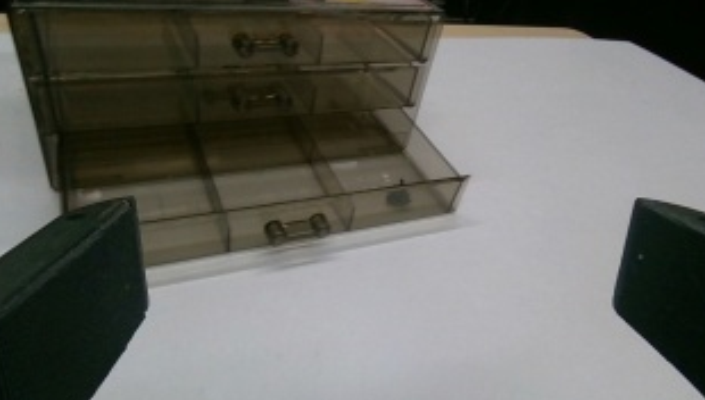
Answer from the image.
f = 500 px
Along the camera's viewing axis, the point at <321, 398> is 20.7 centimeters out.
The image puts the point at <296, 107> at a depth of 30.8 centimeters.
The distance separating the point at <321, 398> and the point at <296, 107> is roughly 17.5 centimeters.
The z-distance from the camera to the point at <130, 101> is 26.0 centimeters.
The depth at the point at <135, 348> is 20.9 centimeters.
